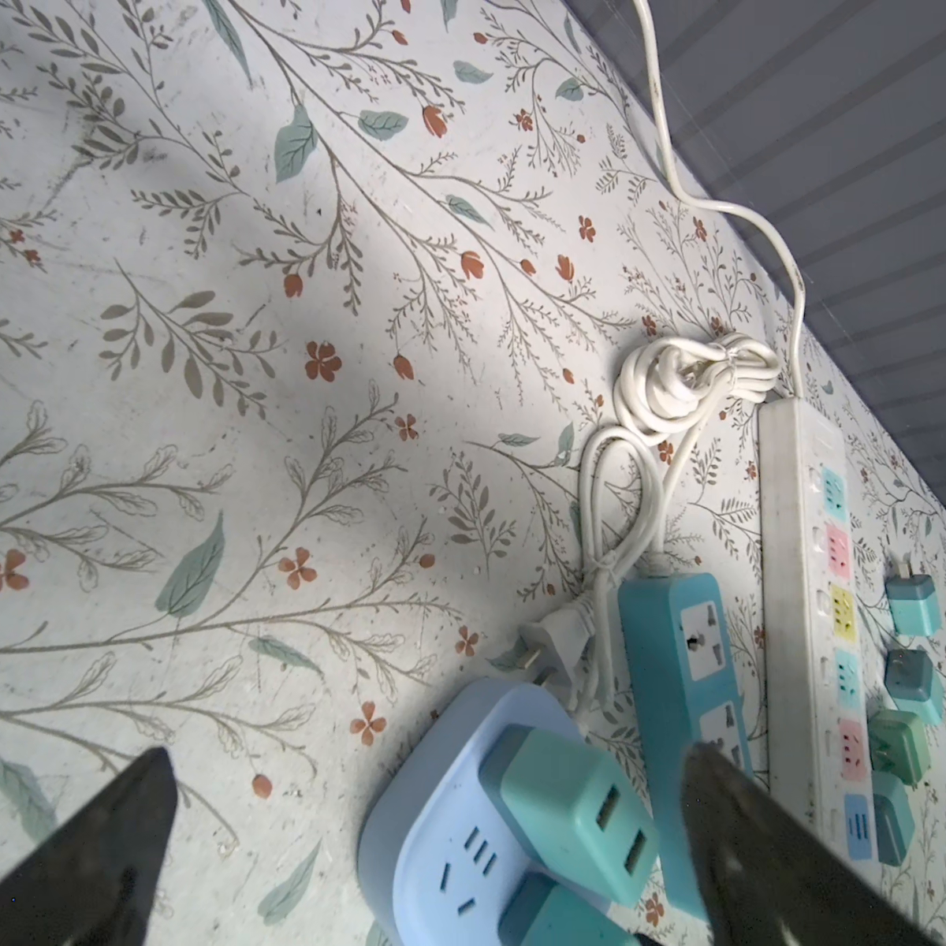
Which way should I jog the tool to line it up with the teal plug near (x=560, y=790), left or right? Should be right.
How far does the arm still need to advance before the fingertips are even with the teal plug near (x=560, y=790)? About 4.7 cm.
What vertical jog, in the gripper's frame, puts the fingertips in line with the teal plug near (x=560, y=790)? Move 7.2 cm down.
